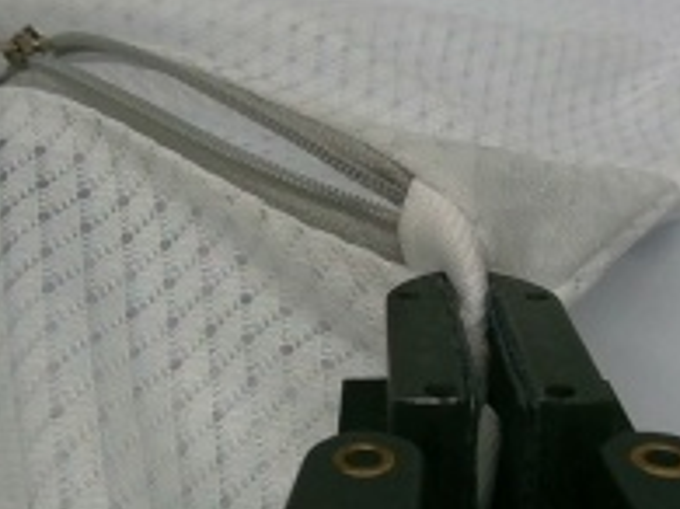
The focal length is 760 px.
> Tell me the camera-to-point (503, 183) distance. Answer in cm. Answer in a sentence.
Its depth is about 17.2 cm.
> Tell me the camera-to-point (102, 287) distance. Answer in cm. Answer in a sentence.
Its depth is about 14.0 cm.
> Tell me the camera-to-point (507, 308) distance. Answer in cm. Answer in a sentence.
Its depth is about 9.4 cm.
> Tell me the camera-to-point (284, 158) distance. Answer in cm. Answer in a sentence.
Its depth is about 17.5 cm.
